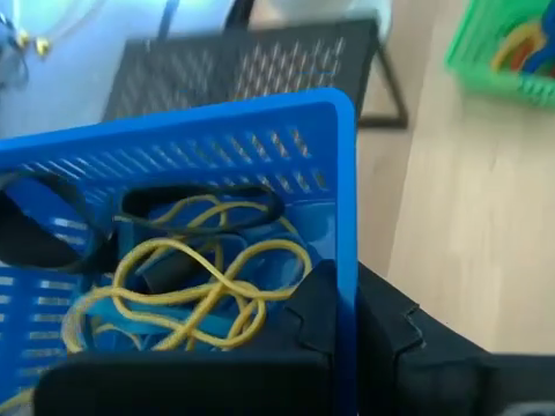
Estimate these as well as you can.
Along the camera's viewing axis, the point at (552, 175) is 29.5 cm out.
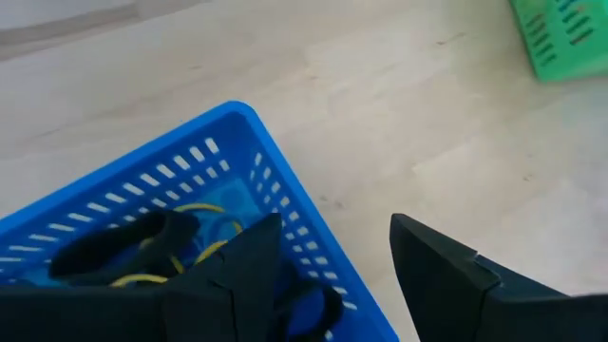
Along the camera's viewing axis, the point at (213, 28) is 18.2 cm out.
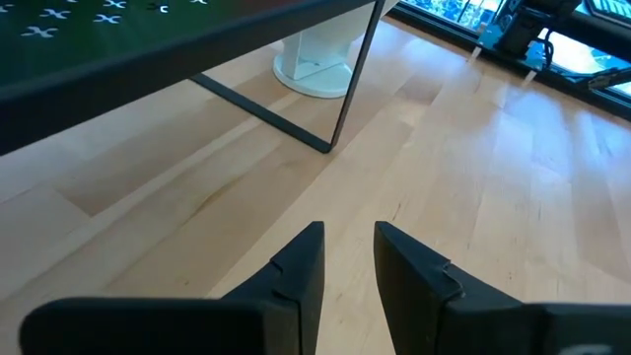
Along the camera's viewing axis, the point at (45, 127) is 6.4 cm out.
